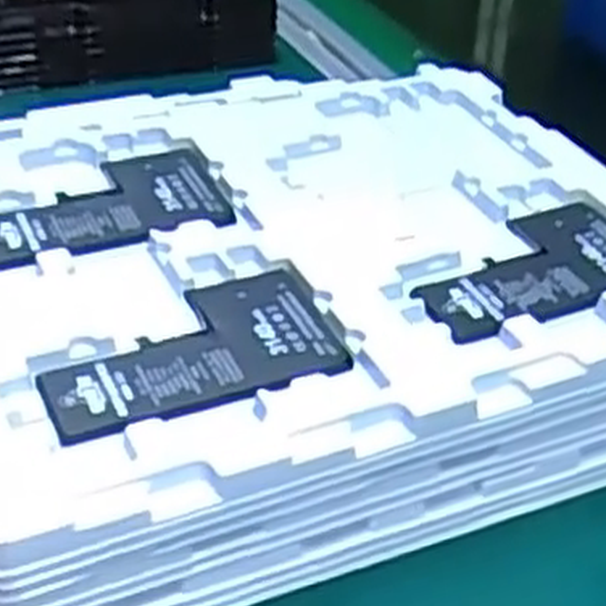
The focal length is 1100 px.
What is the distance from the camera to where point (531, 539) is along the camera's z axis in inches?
14.56

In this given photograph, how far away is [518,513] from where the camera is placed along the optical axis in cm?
37.4

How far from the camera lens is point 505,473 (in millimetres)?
364

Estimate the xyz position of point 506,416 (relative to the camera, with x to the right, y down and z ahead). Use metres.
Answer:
(0.065, 0.036, 0.351)

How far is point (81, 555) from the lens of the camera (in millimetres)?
299

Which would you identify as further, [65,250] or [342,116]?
[342,116]

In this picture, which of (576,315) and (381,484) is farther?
(576,315)

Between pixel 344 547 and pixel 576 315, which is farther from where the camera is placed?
pixel 576 315

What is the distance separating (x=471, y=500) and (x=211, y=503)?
0.318 ft

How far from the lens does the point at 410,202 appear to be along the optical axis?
440mm

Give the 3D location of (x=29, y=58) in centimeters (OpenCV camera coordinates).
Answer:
(-14.9, -13.3, 61.4)

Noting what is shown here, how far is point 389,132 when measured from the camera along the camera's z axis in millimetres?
507

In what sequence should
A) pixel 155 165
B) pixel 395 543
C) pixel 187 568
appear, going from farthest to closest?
pixel 155 165 → pixel 395 543 → pixel 187 568

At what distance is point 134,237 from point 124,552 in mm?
145

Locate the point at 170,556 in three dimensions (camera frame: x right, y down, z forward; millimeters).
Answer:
(-38, 73, 315)

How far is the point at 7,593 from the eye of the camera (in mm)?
296

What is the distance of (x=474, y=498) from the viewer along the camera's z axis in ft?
1.188

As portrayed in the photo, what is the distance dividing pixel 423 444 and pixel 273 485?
0.168ft

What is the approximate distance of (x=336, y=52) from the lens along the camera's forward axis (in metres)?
0.730

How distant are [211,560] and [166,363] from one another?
0.214 feet

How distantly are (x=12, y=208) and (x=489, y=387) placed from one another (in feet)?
0.635

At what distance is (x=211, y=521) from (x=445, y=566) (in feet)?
0.295

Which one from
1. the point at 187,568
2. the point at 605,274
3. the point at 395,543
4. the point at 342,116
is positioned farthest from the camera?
the point at 342,116
